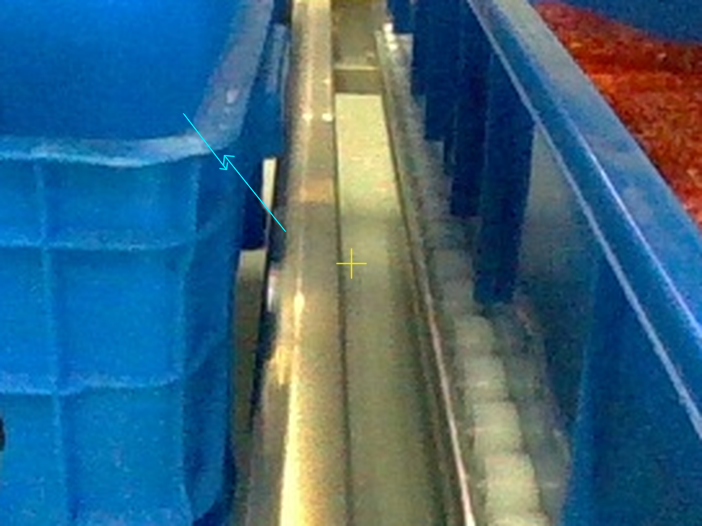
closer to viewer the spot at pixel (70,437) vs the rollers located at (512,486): spot at pixel (70,437)
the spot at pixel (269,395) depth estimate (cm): 45
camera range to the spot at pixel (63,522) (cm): 33
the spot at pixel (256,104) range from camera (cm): 37
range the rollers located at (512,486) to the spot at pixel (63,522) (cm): 18
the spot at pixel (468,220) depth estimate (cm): 62
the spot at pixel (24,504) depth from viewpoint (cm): 33
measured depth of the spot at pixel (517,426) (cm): 46
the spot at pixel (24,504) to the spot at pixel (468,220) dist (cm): 35
